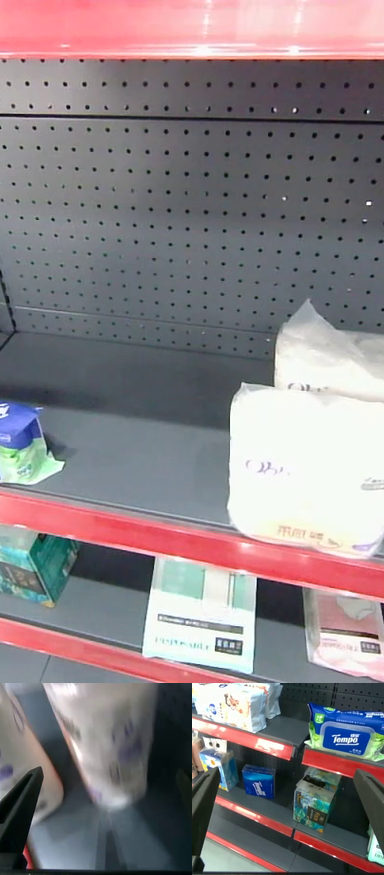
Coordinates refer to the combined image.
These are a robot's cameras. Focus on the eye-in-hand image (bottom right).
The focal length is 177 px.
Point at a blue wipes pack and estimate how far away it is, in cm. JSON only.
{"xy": [355, 731], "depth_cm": 38.3}
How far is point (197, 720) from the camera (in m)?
0.623
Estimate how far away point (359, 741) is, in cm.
39.2
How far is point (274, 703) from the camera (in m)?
0.585
